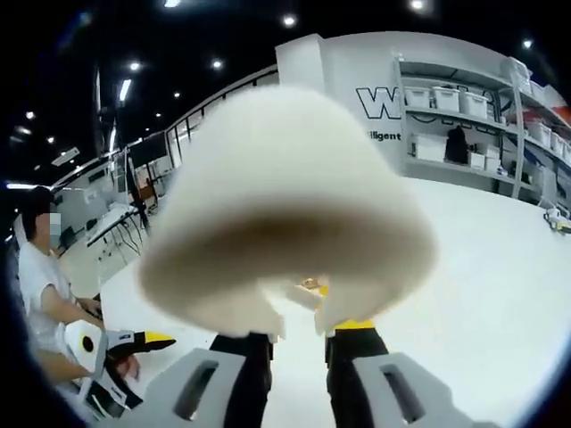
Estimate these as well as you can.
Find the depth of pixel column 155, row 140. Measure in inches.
70.8

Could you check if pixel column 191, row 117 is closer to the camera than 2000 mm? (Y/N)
N

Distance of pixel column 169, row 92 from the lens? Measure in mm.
2670

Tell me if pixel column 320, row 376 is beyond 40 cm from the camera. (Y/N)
N

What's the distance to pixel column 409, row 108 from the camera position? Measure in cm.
132.6

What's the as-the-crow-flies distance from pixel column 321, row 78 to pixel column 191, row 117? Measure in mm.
4076

